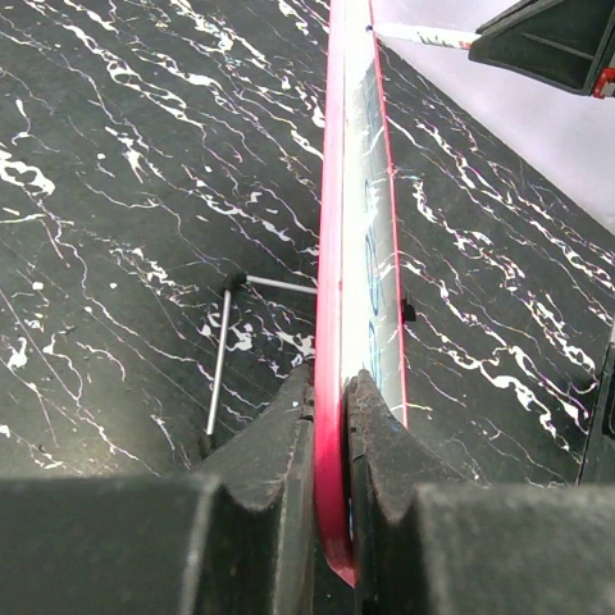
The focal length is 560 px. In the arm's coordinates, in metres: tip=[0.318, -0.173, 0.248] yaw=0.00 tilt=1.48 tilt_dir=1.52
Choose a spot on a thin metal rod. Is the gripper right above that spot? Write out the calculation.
Thin metal rod: at (224, 326)
Where the gripper would land: (332, 379)
Offset right in the picture ≈ 0.024 m (measured parallel to the ground, though from here the point appears left of the landing spot)
Offset up in the picture ≈ 0.158 m
Picture right, in the arm's axes = (cos(yaw), sin(yaw)) = (cos(0.00), sin(0.00)) = (1.000, 0.000)
Picture up, in the arm's axes = (-sin(yaw), cos(yaw)) = (0.000, 1.000)
Move = offset right × picture right + offset up × picture up = 0.024 × (1.000, 0.000) + 0.158 × (0.000, 1.000) = (0.024, 0.158) m
Goal = tip + move = (0.318, -0.173) + (0.024, 0.158) = (0.342, -0.015) m
Length of the move = √(0.024² + 0.158²) = 0.160 m
Lined up (within 0.02 m)? 0.160 ≥ 0.02, so no
